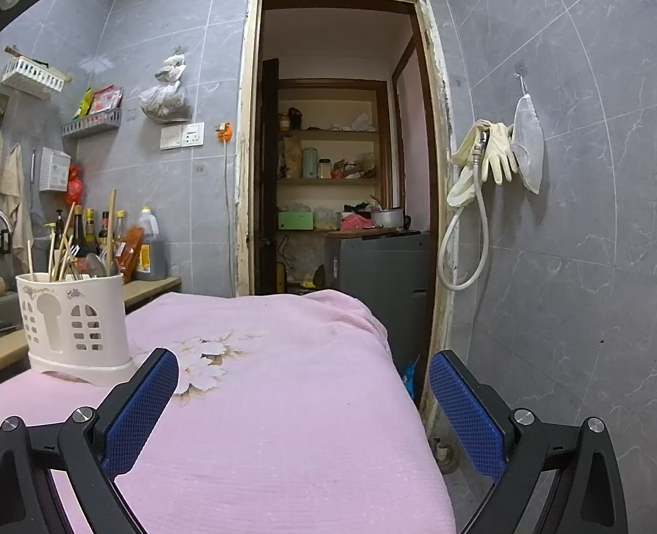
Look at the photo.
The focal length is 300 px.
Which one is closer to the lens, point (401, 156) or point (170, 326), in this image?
point (170, 326)

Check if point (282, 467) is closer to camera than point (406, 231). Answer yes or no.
yes

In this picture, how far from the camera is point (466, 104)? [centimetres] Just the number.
92.7

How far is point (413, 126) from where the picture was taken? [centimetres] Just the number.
170.4

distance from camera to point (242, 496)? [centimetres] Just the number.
15.7

